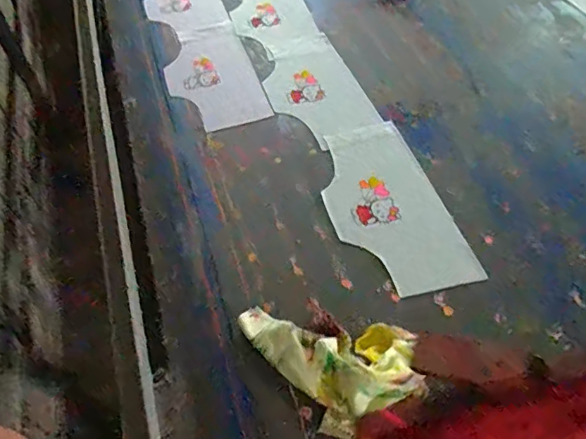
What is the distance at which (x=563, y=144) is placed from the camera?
0.76m

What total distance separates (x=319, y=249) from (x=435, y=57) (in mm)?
460

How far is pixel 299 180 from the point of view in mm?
749

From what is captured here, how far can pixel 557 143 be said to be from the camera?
0.76m

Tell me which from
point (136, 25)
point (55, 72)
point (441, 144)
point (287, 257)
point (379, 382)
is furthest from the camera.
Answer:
point (55, 72)

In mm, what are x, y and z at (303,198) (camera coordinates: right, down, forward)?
(14, -31, 727)

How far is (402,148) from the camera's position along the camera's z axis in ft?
2.55

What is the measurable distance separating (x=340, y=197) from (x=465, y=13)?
521mm

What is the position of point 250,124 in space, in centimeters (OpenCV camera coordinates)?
(-7.1, -15.6, 83.3)

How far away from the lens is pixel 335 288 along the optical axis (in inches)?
24.95

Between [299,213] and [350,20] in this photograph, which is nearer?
[299,213]

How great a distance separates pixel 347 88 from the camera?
0.87m

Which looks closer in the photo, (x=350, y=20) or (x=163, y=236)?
(x=163, y=236)

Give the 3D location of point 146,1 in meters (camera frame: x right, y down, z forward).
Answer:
(-0.309, -0.458, 1.058)

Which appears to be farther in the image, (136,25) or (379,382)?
(136,25)

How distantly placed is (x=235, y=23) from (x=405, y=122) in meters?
0.42

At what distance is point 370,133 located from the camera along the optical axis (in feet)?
2.63

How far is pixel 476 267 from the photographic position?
63.7cm

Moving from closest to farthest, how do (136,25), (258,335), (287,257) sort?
(258,335)
(287,257)
(136,25)

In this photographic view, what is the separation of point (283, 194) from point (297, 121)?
6.16 inches

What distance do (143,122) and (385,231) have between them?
17.17 inches

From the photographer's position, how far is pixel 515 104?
0.82 m

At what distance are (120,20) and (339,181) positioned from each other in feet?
2.06
